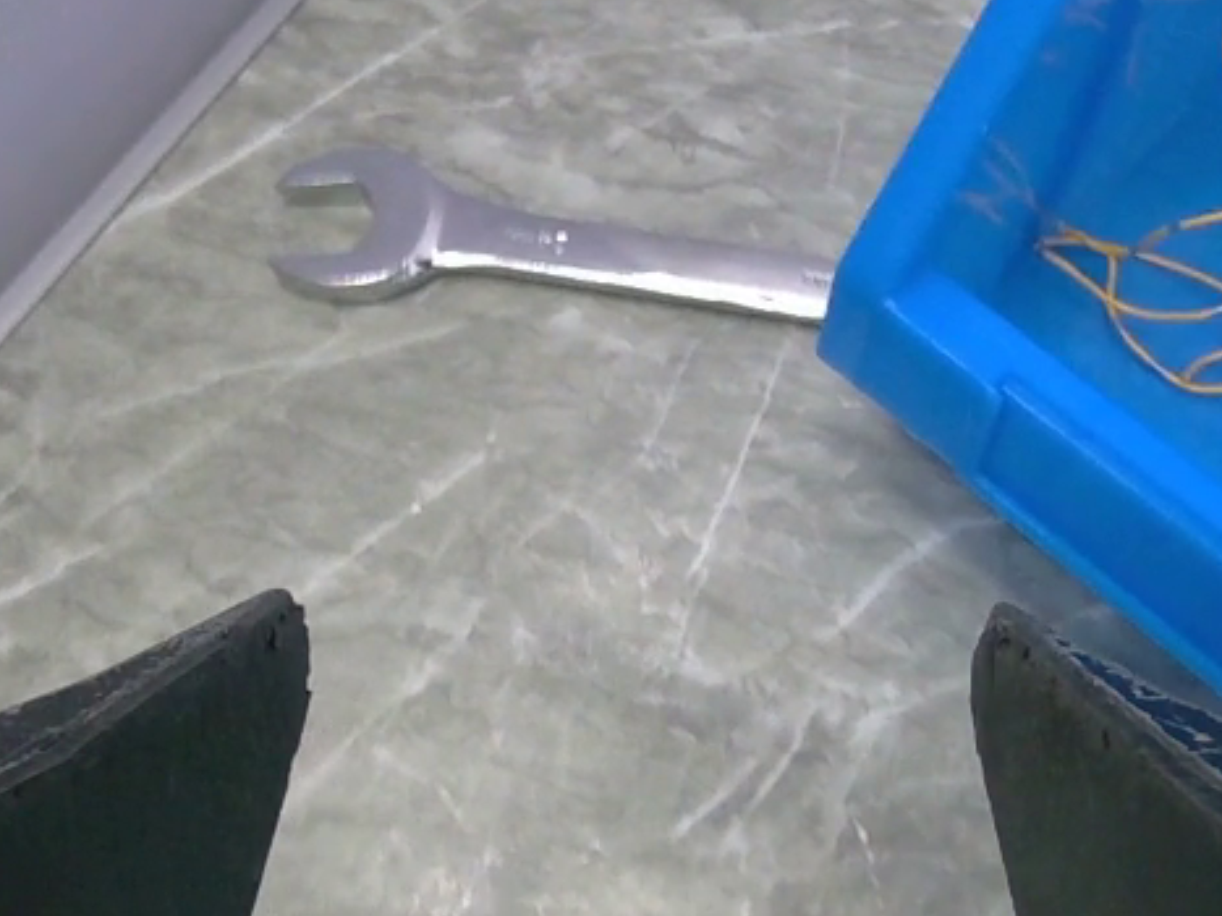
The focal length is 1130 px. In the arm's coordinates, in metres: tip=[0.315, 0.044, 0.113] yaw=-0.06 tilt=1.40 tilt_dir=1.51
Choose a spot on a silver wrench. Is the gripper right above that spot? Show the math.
Silver wrench: at (524, 247)
Spot straight below the gripper: (649, 811)
Gap right in the picture ≈ -0.037 m
Gap up in the picture ≈ 0.145 m
Picture right, in the arm's axes = (cos(yaw), sin(yaw)) = (cos(-0.06), sin(-0.06)) = (0.998, -0.060)
Picture up, in the arm's axes = (-sin(yaw), cos(yaw)) = (0.060, 0.998)
Move = gap right × picture right + gap up × picture up = -0.037 × (0.998, -0.060) + 0.145 × (0.060, 0.998) = (-0.028, 0.147) m
New position = tip + move = (0.315, 0.044) + (-0.028, 0.147) = (0.287, 0.191) m
Distance to move = √((-0.028)² + 0.147²) = 0.150 m
Lined up (within 0.02 m)? 0.150 ≥ 0.02, so no
